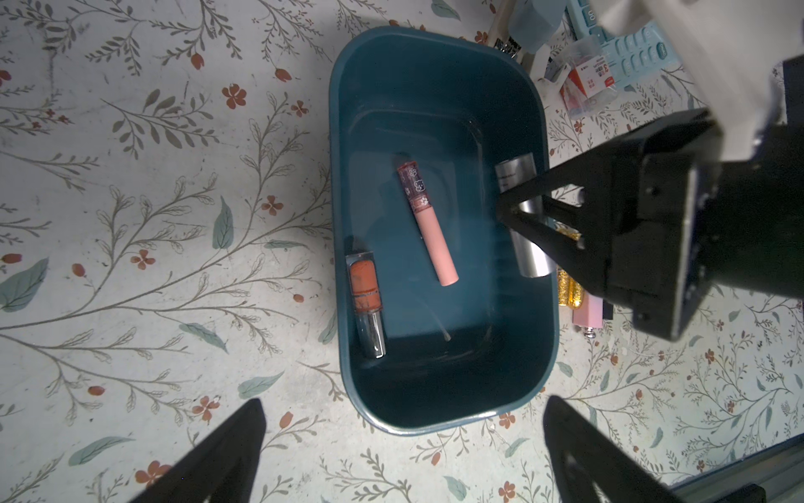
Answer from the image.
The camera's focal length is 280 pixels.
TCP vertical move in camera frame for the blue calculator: up
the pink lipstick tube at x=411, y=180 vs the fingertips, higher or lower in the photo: higher
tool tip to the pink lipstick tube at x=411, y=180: 172mm
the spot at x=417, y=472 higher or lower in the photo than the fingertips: lower
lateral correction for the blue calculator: 276mm right
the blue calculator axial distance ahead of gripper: 327mm
